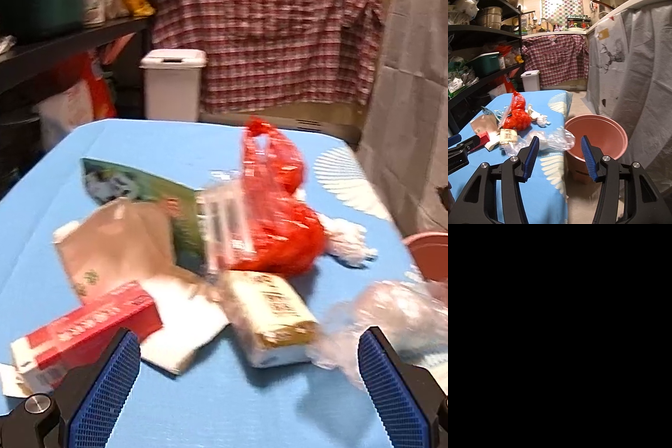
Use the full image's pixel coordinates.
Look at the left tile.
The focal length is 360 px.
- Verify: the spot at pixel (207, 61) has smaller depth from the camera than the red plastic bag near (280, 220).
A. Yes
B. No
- B.
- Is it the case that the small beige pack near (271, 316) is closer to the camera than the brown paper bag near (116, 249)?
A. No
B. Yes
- B.
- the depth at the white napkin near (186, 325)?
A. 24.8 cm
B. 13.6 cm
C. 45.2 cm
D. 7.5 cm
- A.
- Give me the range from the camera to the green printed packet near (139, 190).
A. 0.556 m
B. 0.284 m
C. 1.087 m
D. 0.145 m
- B.
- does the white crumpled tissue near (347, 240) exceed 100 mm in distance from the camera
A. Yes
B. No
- A.
